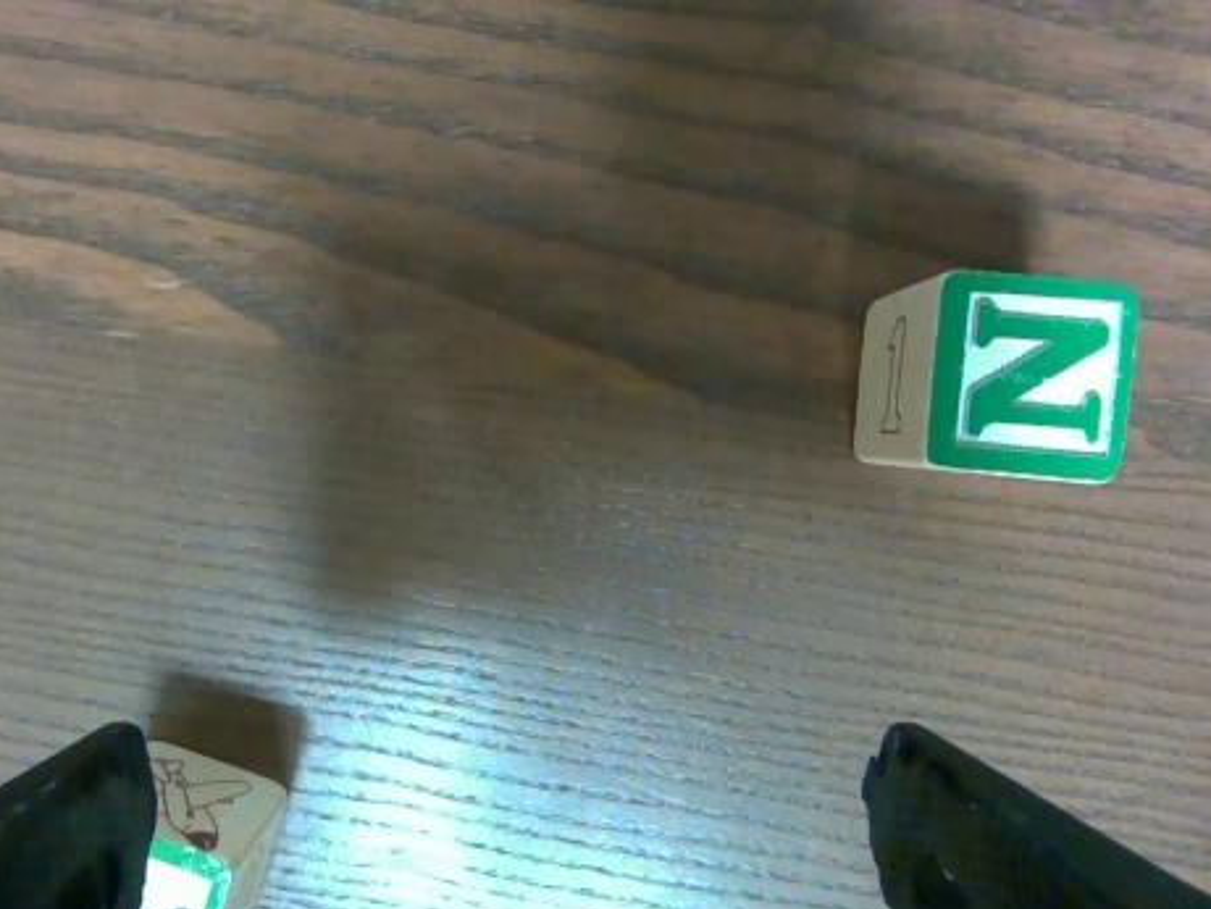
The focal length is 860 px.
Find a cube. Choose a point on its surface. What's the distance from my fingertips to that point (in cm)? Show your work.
Where the fingertips would meet: pixel (495, 777), depth ≈ 9.5 cm
Cube: pixel (1002, 353), depth ≈ 12.4 cm
Forward = object depth - fingertip depth = 12.4 - 9.5 = 2.9 cm
Right of the fingertips ≈ 7.4 cm
Down from the fingertips ≈ -5.2 cm
Total distance = sqrt(forward^2 + right^2 + down^2) = sqrt(2.9^2 + 7.4^2 + (-5.2)^2) = 9.5 cm
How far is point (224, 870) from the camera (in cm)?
13.3
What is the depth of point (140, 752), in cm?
9.6
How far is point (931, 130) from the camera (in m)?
0.152
